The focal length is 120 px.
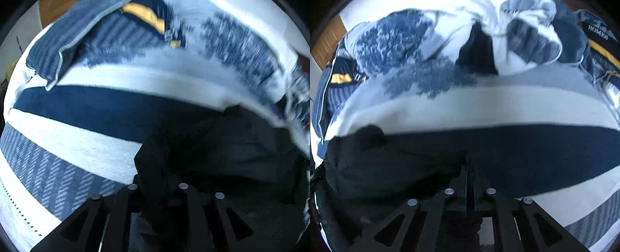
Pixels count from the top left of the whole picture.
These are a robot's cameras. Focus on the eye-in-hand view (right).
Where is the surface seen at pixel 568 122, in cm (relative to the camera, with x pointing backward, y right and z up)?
(-15.3, 17.8, 2.7)

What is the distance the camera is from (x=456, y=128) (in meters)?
0.173

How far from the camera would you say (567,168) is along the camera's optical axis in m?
0.126

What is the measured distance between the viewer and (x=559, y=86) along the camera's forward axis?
0.606 ft

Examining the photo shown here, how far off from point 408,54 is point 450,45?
0.418 ft

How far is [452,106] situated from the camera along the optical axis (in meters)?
0.192

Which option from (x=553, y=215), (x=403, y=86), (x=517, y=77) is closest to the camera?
(x=553, y=215)

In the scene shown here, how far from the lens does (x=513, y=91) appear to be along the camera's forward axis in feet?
0.622

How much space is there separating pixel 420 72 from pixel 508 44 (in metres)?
0.214

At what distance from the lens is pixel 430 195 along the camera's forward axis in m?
0.133

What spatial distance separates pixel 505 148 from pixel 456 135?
0.230 ft

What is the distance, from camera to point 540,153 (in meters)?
0.142

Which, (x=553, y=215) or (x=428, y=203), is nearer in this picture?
(x=428, y=203)

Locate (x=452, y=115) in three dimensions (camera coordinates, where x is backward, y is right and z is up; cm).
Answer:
(-18.4, -2.3, 3.3)

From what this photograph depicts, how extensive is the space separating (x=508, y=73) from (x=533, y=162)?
17.6 cm

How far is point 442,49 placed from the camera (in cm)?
22.1

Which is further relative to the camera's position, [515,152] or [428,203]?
[515,152]
